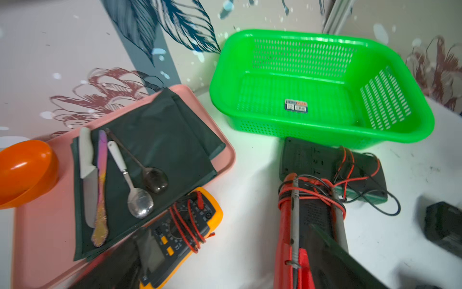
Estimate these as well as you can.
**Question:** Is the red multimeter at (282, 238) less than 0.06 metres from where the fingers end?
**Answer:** Nope

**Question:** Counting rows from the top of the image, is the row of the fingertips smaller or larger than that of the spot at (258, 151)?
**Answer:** Larger

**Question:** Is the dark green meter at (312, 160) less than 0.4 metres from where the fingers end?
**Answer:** Yep

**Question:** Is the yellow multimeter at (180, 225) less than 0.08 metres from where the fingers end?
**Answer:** Nope

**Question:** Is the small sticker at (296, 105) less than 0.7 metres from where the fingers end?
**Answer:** Yep

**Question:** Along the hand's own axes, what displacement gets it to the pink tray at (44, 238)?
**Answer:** Left: 0.302 metres; down: 0.165 metres; forward: 0.108 metres

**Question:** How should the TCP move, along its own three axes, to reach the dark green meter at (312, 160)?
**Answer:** Right: 0.155 metres; down: 0.075 metres; forward: 0.189 metres

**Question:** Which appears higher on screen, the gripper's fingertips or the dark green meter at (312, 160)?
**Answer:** The dark green meter at (312, 160)

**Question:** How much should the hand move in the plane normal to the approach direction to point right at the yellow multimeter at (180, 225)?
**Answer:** Left: 0.068 metres; down: 0.114 metres

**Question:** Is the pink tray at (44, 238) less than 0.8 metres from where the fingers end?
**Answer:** Yep

